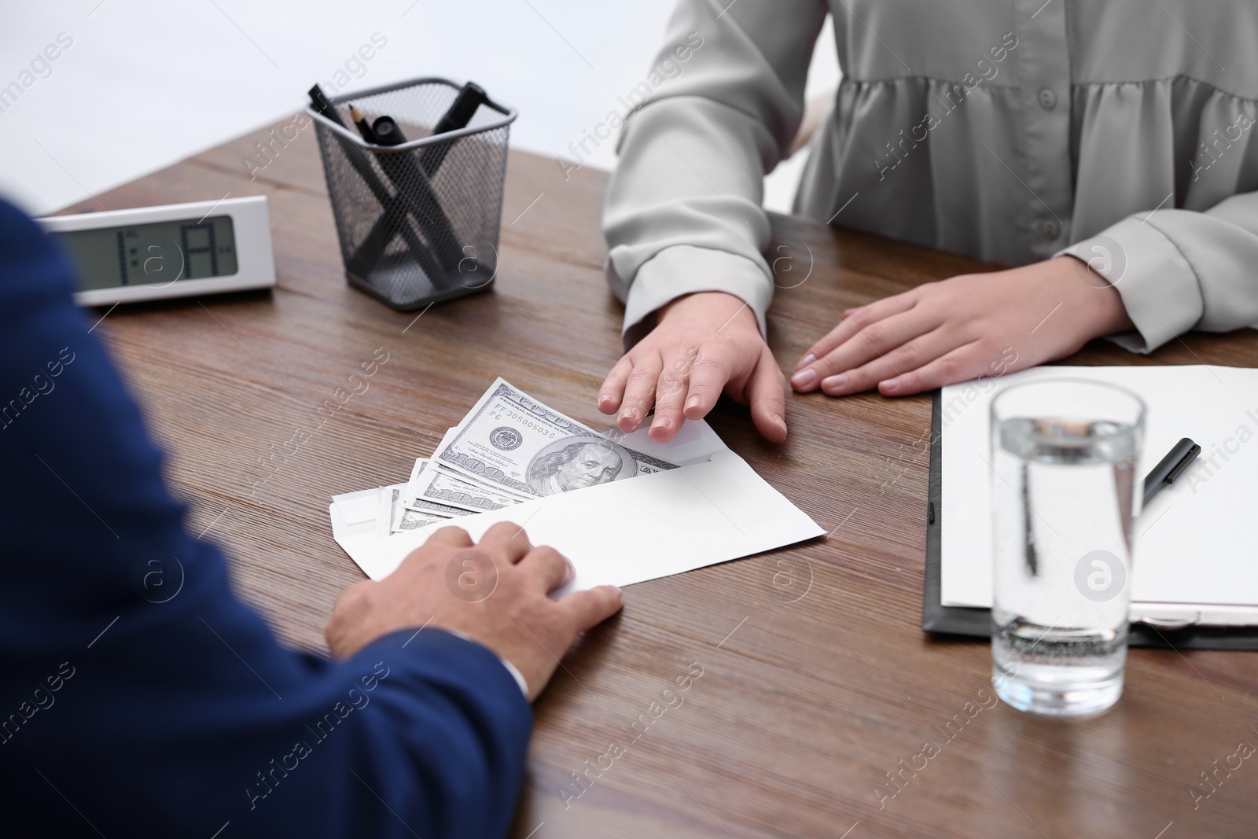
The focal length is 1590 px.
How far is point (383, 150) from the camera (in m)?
0.816
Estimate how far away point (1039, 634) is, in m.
0.590
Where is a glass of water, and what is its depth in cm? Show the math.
Pixel: (1062, 542)
Opposite edges: (1057, 713), (1069, 381)
Size in pixels = sqrt((1069 - 1057)^2 + (713 - 381)^2) = 332 px
Physical size: about 12.2 cm
Distance from the camera = focal length * physical size / size in pixels = 1590 * 12.2 / 332 = 58.4 cm
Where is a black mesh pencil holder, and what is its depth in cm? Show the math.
Pixel: (417, 194)
Opposite edges: (404, 83), (427, 304)
Size in pixels = sqrt((427 - 404)^2 + (304 - 83)^2) = 222 px
Physical size: about 12.1 cm
Distance from the camera = focal length * physical size / size in pixels = 1590 * 12.1 / 222 = 86.7 cm
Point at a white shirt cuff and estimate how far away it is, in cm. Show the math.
Pixel: (500, 658)
Opposite edges: (442, 627), (527, 686)
Size in pixels = sqrt((527 - 442)^2 + (686 - 627)^2) = 103 px
Physical size: about 3.9 cm
Distance from the camera = focal length * physical size / size in pixels = 1590 * 3.9 / 103 = 60.2 cm
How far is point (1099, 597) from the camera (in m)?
0.584
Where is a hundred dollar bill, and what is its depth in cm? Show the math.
Pixel: (535, 449)
Opposite edges: (446, 434), (673, 467)
Size in pixels = sqrt((673 - 446)^2 + (467 - 434)^2) = 229 px
Physical size: about 10.7 cm
Distance from the camera = focal length * physical size / size in pixels = 1590 * 10.7 / 229 = 74.3 cm
